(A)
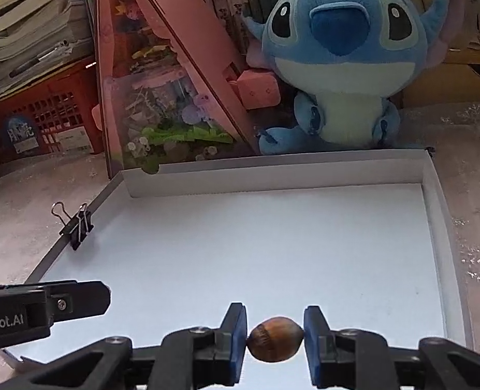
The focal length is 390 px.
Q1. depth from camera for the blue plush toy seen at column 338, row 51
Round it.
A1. Approximately 29 centimetres

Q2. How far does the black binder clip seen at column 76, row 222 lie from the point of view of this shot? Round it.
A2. Approximately 32 centimetres

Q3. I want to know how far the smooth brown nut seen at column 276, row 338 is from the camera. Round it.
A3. Approximately 11 centimetres

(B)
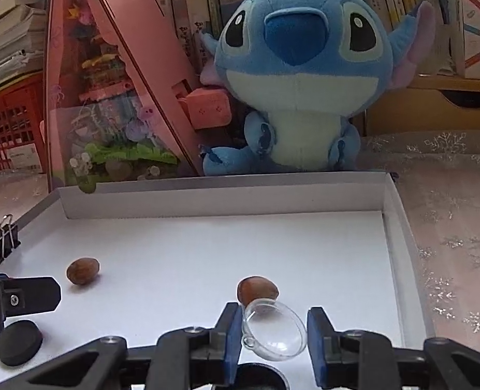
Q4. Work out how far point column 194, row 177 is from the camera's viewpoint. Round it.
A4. Approximately 31 centimetres

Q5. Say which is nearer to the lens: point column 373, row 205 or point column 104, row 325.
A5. Point column 104, row 325

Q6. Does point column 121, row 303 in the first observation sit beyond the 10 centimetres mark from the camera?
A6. Yep

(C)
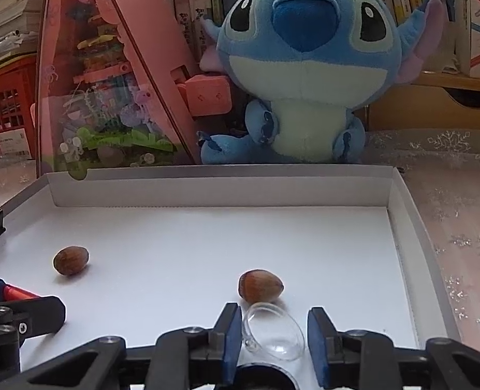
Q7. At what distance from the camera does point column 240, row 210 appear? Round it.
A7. Approximately 28 centimetres

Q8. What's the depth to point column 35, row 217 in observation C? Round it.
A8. Approximately 30 centimetres

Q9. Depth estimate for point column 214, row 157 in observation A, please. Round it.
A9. Approximately 39 centimetres

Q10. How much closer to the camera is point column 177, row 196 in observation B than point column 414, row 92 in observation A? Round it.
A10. 6 centimetres

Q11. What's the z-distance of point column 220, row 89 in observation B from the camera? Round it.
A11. Approximately 34 centimetres

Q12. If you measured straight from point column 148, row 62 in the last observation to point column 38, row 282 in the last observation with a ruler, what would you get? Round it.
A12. Approximately 19 centimetres

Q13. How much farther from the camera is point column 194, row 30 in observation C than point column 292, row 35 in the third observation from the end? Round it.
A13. 8 centimetres

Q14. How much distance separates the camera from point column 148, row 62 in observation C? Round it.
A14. Approximately 30 centimetres

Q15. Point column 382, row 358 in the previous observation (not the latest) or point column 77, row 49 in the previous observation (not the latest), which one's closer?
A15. Point column 382, row 358 in the previous observation (not the latest)

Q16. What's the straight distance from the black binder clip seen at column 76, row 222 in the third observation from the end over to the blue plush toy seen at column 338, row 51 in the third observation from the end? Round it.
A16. Approximately 26 centimetres

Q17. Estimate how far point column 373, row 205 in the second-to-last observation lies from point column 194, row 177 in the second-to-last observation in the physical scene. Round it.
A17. Approximately 14 centimetres

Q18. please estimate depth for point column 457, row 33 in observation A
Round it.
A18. Approximately 35 centimetres

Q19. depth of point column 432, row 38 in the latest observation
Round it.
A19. Approximately 30 centimetres

